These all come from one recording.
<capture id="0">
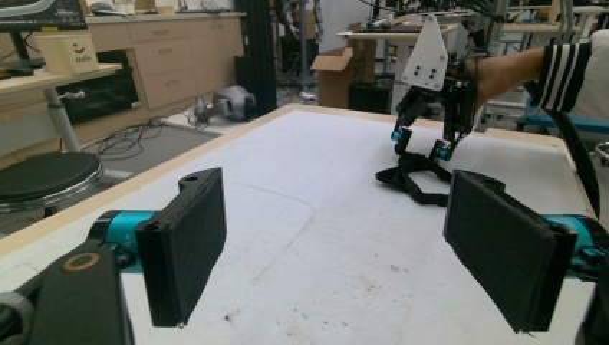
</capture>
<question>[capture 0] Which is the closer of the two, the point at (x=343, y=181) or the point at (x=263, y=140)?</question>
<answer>The point at (x=343, y=181).</answer>
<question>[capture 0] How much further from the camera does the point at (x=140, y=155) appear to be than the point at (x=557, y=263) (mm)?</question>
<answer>Roughly 2004 millimeters.</answer>
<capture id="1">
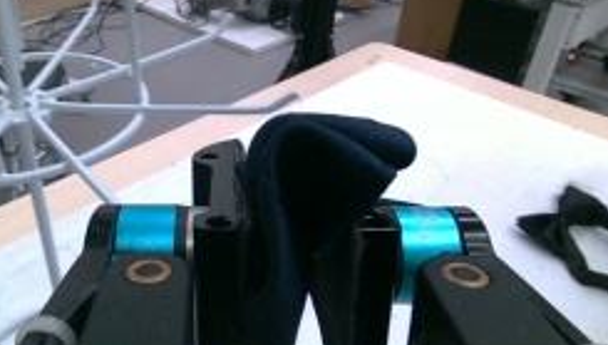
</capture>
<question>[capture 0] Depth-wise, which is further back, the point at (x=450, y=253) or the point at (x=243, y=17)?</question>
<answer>The point at (x=243, y=17).</answer>
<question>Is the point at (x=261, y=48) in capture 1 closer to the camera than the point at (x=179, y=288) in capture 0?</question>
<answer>No.</answer>
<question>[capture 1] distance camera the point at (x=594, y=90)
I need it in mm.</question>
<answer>Roughly 2366 millimeters.</answer>
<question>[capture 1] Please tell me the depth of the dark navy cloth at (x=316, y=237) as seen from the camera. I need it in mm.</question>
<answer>Roughly 94 millimeters.</answer>
